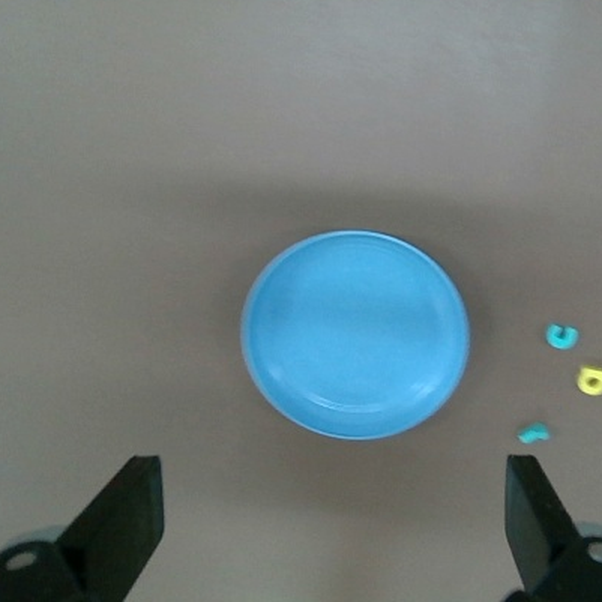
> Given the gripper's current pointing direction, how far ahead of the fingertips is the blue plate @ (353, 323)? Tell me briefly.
36.7 cm ahead.
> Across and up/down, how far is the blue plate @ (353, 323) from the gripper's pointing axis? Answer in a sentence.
Shift 0.8 cm to the left and 3.9 cm down.
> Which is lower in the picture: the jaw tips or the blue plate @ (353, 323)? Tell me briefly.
In the picture, the jaw tips appear lower than the blue plate @ (353, 323).
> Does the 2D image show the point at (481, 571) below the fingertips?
Yes.
